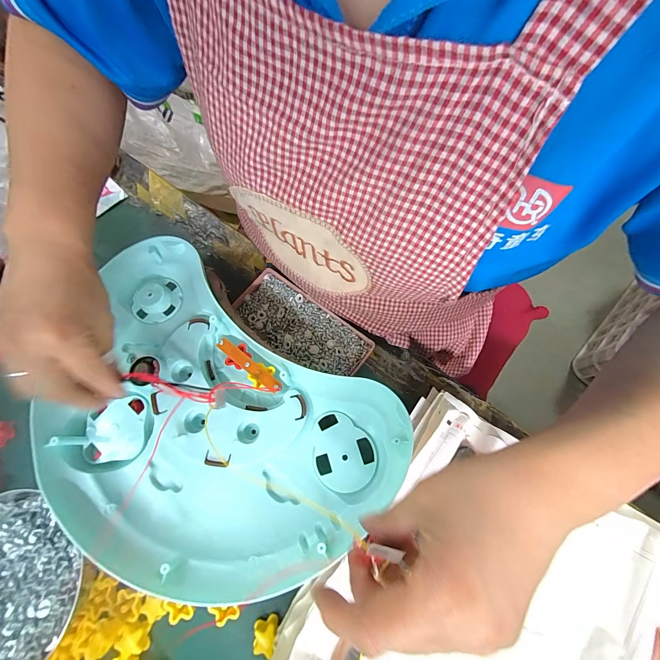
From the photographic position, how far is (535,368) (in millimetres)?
1056

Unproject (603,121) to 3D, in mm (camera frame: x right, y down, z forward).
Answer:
(103, -79, 114)

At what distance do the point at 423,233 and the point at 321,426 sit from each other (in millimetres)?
185

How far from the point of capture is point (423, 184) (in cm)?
15.1

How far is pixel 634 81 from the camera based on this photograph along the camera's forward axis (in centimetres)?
10.5

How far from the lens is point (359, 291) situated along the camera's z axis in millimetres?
257

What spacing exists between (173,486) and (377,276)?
0.247 m

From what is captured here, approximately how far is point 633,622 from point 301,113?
408mm

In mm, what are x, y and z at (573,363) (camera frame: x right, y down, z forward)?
(808, 110, 1006)

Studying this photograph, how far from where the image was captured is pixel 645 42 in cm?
10.0

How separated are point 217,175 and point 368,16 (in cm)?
86.2

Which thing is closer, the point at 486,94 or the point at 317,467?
the point at 486,94

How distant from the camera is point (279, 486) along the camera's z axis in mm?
259

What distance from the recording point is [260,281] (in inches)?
14.30

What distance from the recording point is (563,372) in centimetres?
100.7

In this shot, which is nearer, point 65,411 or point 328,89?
point 328,89

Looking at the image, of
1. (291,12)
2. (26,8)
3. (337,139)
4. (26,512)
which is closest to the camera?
(291,12)

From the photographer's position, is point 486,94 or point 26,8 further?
point 26,8

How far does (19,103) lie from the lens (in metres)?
0.236

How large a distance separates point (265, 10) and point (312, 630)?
382 mm

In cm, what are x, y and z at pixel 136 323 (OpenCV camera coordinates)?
(-20.4, -0.7, 31.9)

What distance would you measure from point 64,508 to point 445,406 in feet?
1.085

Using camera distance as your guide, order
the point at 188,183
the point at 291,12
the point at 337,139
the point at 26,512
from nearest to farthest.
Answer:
the point at 291,12, the point at 337,139, the point at 26,512, the point at 188,183
